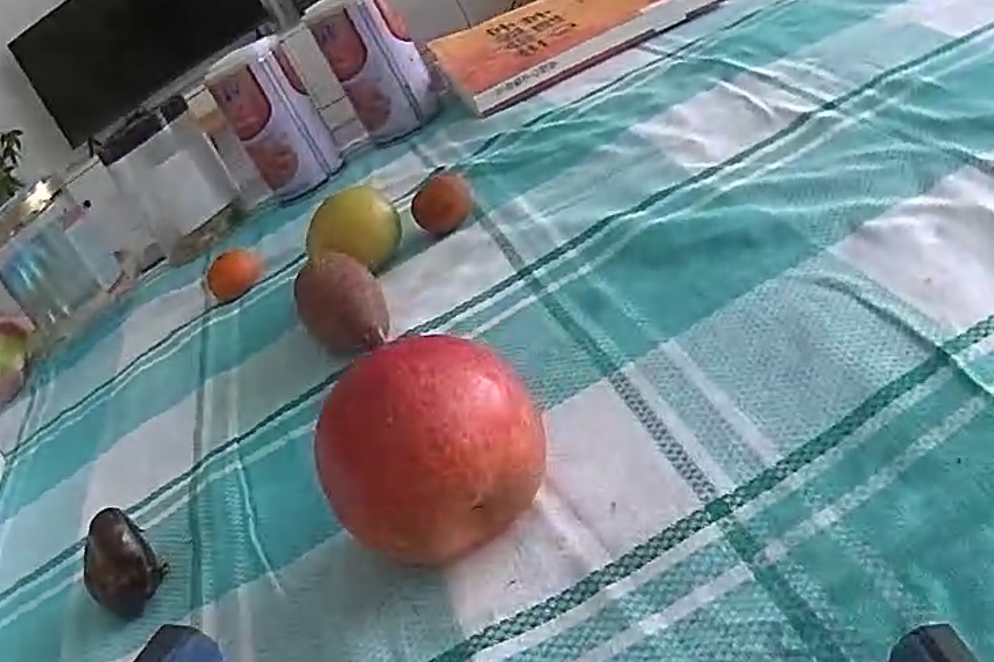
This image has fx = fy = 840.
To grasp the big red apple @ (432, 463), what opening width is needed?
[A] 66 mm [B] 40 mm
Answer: [A]
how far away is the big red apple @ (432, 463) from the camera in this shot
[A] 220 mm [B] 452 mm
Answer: [A]
